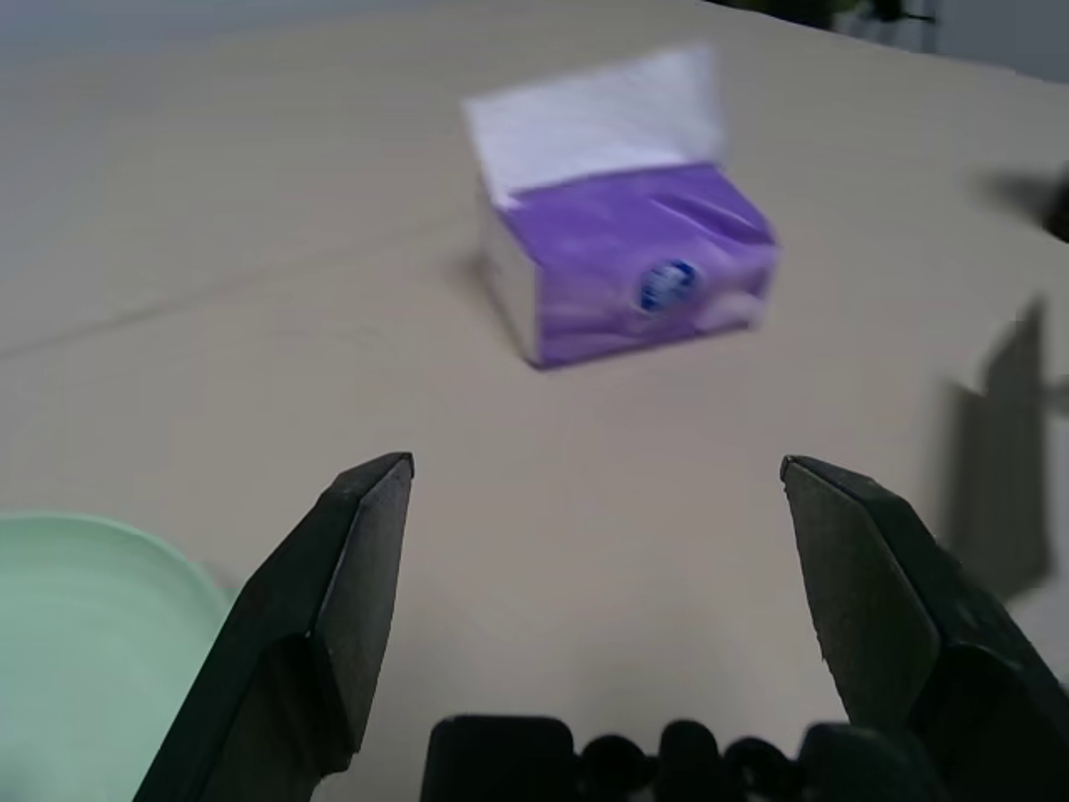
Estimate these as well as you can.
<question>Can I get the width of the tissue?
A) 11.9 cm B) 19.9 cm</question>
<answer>A</answer>
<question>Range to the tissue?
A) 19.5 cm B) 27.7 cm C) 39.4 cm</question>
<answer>B</answer>
